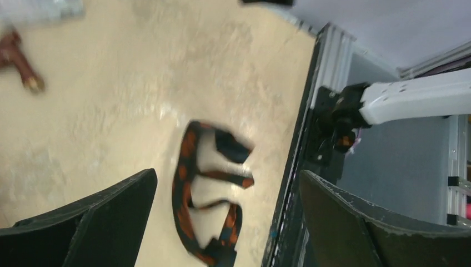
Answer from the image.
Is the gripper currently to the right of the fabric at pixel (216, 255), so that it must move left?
Yes
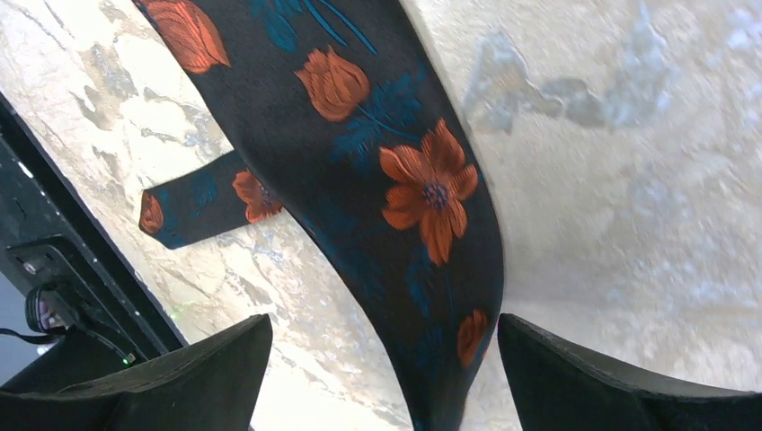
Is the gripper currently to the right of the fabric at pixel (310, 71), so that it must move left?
Yes
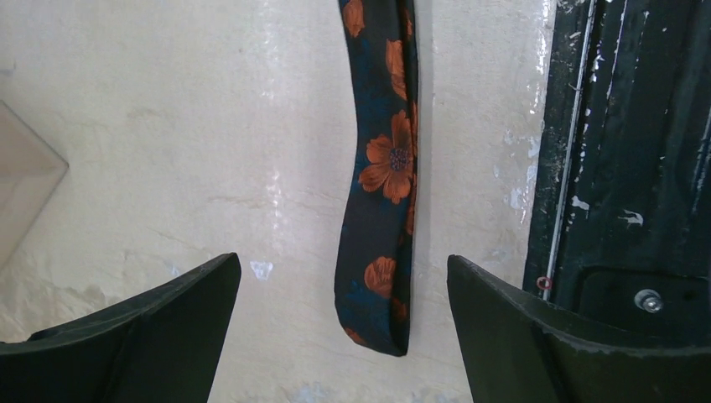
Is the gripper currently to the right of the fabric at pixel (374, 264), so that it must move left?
No
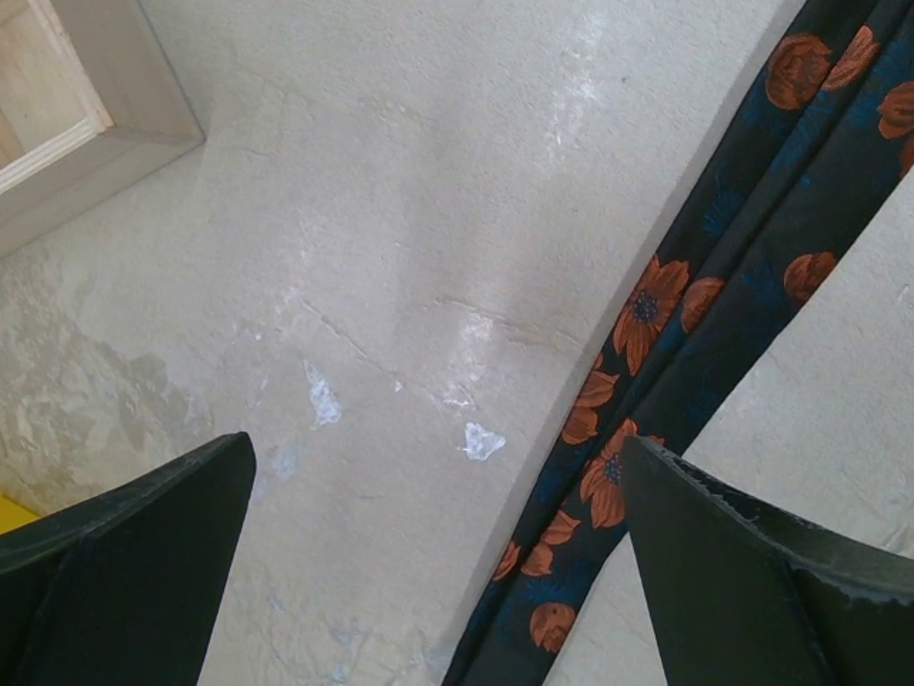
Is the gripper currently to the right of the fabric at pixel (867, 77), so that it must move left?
No
